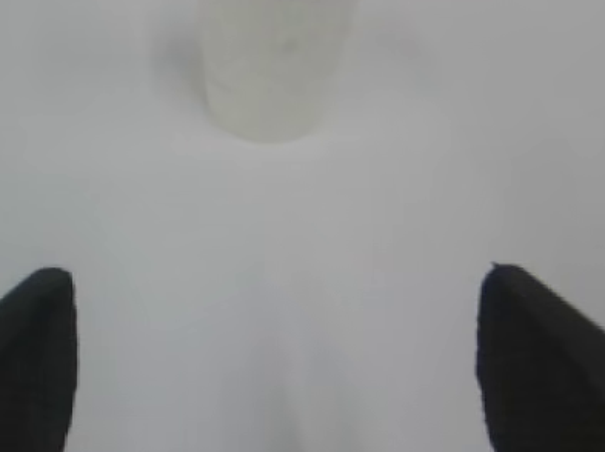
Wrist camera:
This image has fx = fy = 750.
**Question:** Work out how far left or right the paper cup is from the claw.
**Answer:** Laterally, the paper cup lies away from the gripper tips by 0.1 inches right.

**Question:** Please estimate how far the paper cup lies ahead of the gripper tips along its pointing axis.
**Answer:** Measured along the approach axis, the fingertips are short of the paper cup by 6.5 inches.

